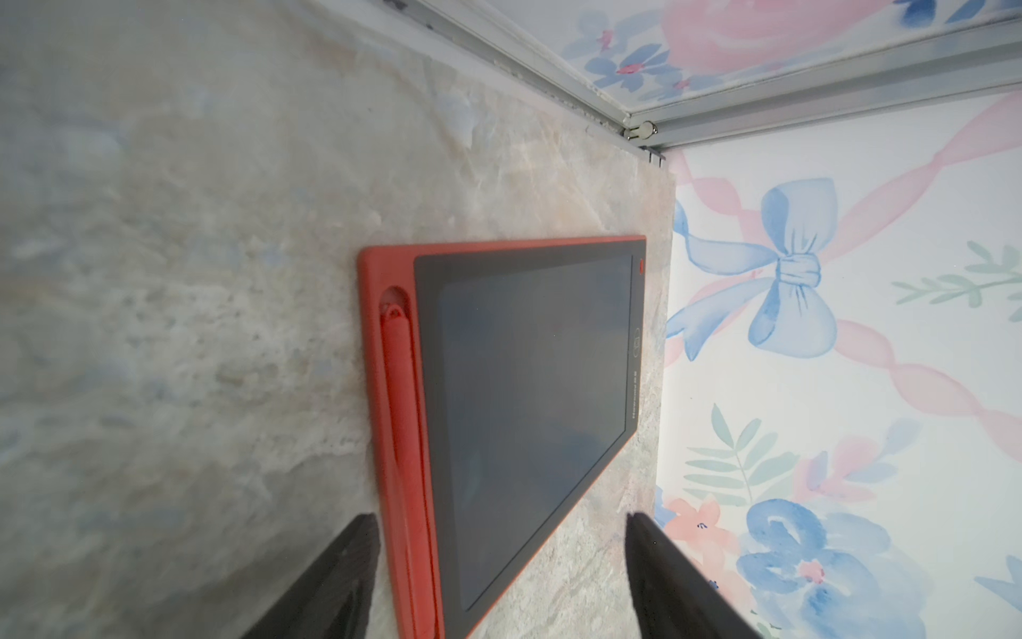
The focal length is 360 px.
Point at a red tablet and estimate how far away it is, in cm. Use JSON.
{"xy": [502, 329], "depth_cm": 14.3}
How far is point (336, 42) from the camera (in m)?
0.09
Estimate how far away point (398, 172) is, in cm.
10.4
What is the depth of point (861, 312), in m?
0.29
